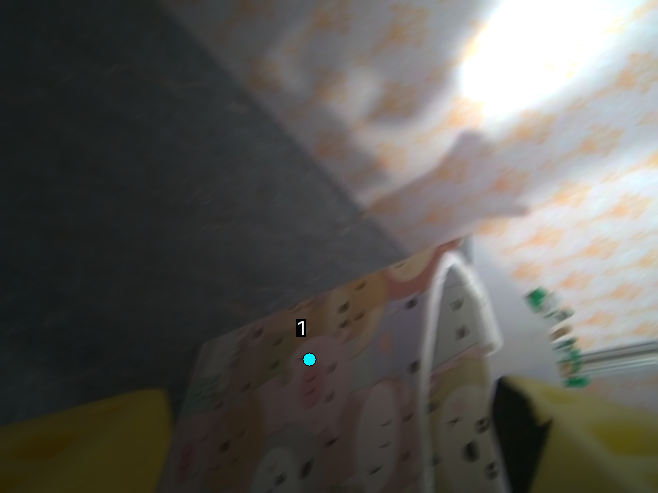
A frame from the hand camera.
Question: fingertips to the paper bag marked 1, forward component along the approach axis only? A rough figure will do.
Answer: Along the tool axis, the paper bag marked 1 sits beyond the tool tip by 13 cm.

